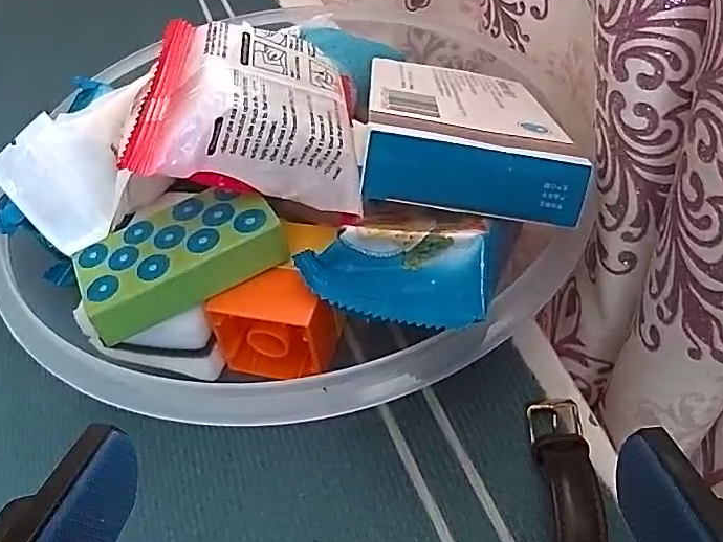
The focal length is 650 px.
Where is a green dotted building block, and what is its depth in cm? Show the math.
Location: (200, 246)
Edge pixels: (82, 303), (271, 209)
Span in the image = √((271 - 82)² + (303 - 209)²) = 211 px
Physical span ≈ 5.9 cm
Depth = focal length × physical span / span in the image = 650 × 5.9 / 211 = 18.2 cm
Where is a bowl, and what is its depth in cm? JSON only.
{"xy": [37, 313], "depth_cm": 17.6}
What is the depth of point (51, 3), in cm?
44.6
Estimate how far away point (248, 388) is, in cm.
15.2
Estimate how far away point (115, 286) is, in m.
0.166
